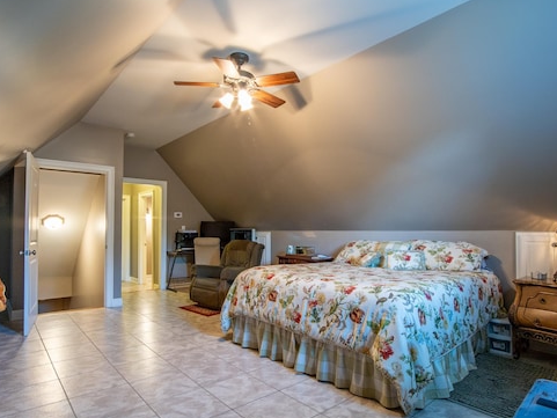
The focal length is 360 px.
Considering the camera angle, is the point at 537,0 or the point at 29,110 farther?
the point at 29,110

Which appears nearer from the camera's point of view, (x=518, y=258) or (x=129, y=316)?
(x=518, y=258)

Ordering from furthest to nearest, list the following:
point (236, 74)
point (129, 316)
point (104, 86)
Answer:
point (129, 316)
point (104, 86)
point (236, 74)

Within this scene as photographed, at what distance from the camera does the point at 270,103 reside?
3.33 meters

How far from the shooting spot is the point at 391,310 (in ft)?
7.44

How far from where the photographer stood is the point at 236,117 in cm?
465

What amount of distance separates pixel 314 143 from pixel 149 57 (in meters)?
1.98

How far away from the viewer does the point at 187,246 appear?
6.86 meters

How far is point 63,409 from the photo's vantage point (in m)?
2.23

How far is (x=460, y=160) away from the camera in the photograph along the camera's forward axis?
11.2ft

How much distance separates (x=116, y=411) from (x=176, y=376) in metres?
0.57

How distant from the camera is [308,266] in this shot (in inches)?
152

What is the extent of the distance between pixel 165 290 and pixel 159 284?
1.05 ft

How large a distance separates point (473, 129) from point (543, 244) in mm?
1424

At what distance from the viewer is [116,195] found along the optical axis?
5.16 m

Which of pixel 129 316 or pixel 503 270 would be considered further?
pixel 129 316

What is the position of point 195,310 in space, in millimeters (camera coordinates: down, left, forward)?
(1413, 1157, 4903)

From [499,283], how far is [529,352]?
67cm

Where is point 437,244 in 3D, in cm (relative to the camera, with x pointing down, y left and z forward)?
(41, -178, 403)

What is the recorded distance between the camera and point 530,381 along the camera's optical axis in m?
2.68

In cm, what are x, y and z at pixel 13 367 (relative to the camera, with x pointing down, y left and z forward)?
(131, 219, 289)

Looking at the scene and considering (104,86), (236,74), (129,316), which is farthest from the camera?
(129,316)

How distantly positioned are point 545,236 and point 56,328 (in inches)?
208
